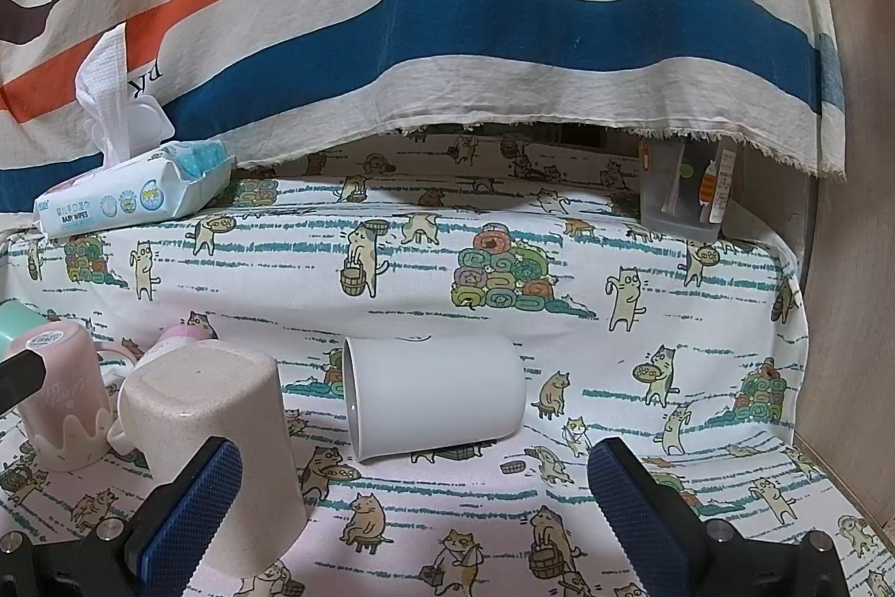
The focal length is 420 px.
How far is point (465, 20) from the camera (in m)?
0.217
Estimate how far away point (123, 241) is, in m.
0.306
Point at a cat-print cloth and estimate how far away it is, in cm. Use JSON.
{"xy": [485, 561], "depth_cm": 19.0}
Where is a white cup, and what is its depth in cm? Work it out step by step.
Pixel: (436, 392)
Endpoints: (433, 337), (435, 448)
Apparent size = √((435 - 433)² + (448 - 337)²) = 111 px
Actual size ≈ 7.1 cm
Depth = focal length × actual size / apparent size = 420 × 7.1 / 111 = 26.9 cm
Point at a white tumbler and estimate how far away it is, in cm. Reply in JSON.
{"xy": [206, 389], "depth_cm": 15.7}
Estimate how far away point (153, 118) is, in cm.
31.6
